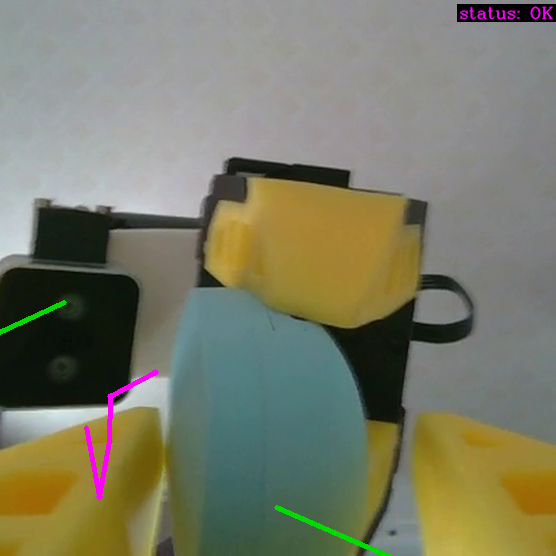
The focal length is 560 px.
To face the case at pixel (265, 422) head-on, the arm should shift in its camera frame up.
